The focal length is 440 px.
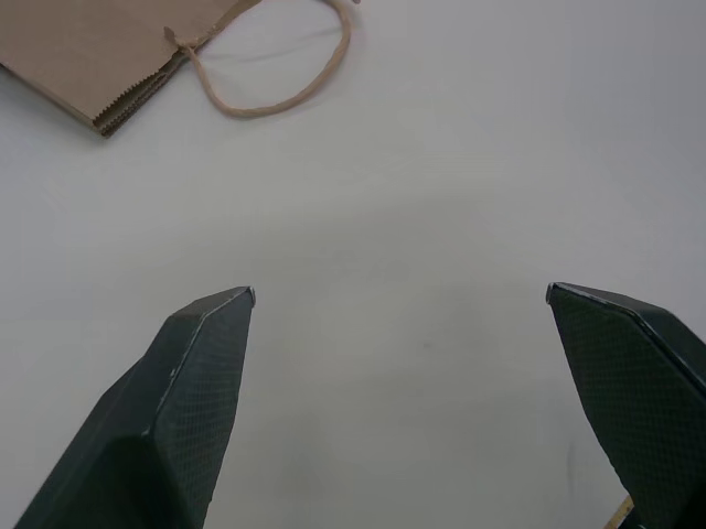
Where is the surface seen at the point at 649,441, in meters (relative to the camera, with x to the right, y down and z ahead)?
(0.046, 0.027, 0.067)

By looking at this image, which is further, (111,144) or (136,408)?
(111,144)

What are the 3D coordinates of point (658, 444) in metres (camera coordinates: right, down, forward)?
(0.046, 0.027, 0.065)

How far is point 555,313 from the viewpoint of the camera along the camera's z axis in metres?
0.10

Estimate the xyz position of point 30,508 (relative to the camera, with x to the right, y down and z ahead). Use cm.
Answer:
(-3.9, 3.0, 5.3)

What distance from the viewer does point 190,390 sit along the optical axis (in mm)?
65

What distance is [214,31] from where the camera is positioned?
0.19 metres

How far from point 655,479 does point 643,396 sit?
0.01m

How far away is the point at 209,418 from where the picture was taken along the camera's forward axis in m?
0.07

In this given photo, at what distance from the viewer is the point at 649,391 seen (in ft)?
0.22

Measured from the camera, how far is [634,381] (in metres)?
0.07

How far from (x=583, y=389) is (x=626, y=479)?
0.02 metres

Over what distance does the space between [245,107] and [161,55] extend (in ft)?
0.14

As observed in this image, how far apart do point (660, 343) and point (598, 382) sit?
0.057ft

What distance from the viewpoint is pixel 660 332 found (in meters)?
0.07

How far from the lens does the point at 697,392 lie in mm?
59

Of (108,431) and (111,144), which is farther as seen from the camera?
(111,144)

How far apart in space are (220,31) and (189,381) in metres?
0.19

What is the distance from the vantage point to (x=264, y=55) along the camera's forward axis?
18.7 centimetres
